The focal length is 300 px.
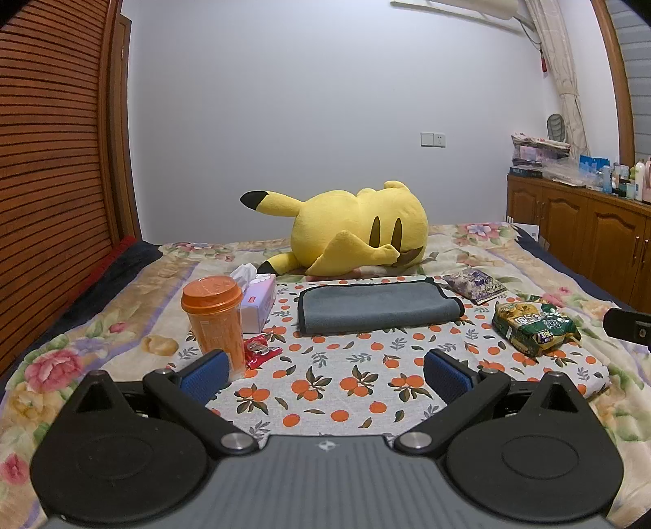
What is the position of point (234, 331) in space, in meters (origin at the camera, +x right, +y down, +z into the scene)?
(-0.126, 0.065, 0.391)

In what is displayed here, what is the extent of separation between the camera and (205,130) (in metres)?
1.65

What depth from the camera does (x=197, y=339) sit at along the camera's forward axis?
1.251 ft

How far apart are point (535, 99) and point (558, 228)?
1.12 meters

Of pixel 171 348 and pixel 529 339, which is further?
pixel 171 348

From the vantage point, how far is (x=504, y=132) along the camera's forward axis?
5.605 feet

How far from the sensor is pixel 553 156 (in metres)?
1.48

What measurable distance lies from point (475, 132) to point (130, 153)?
2393 mm

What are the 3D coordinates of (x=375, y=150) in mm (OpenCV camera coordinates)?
(296, -837, 1770)

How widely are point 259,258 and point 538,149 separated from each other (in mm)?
1875

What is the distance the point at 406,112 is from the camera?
5.502 feet

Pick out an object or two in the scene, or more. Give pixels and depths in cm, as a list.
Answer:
- orange-print cloth (346, 387): 39.4 cm
- grey towel (376, 306): 58.0 cm
- yellow plush (350, 228): 80.1 cm
- orange cup (214, 315): 35.6 cm

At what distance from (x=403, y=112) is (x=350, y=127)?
36.4cm

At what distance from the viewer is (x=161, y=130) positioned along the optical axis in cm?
160.7

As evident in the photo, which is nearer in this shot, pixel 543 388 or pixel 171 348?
pixel 543 388

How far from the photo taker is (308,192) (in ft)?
6.08

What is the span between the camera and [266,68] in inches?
59.98

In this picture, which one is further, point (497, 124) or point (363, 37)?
point (497, 124)
